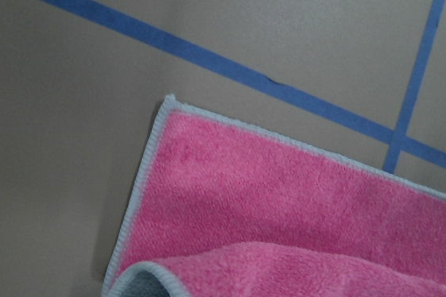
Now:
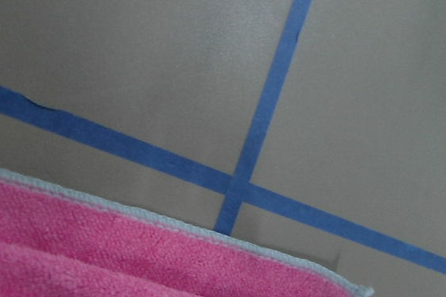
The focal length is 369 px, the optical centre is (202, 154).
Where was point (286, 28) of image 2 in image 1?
[431, 18]
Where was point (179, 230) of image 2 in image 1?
[360, 169]
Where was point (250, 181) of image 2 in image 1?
[406, 135]
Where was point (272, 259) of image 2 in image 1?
[422, 192]
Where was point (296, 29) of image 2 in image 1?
[439, 18]
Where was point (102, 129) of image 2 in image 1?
[312, 97]
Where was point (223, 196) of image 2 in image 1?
[387, 145]
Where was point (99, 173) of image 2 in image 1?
[310, 128]
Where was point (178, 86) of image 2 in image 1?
[359, 65]
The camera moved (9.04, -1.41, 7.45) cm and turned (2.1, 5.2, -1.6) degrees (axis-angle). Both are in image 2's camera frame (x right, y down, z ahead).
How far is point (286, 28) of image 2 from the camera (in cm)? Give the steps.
In image 1: (431, 18)
Lens distortion: small
With the camera's turn undone = (431, 18) rotated by (-2.1, -5.2, 1.6) degrees = (388, 45)
Shift in x = 388 - 286 = 102 px
Pixels from centre = 388 - 202 = 186 px
Depth = (focal length * move right - pixels from centre * move ahead) / shift = (369 * 9.04 - 186 * 7.45) / 102 = (3335.76 - 1385.7) / 102 = 1950.06 / 102 = 19.1 cm
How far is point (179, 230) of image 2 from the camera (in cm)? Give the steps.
In image 1: (360, 169)
Lens distortion: small
With the camera's turn undone = (360, 169) rotated by (-2.1, -5.2, 1.6) degrees = (321, 186)
Shift in x = 321 - 179 = 142 px
Pixels from centre = 321 - 202 = 119 px
Depth = (focal length * move right - pixels from centre * move ahead) / shift = (369 * 9.04 - 119 * 7.45) / 142 = (3335.76 - 886.55) / 142 = 2449.21 / 142 = 17.2 cm
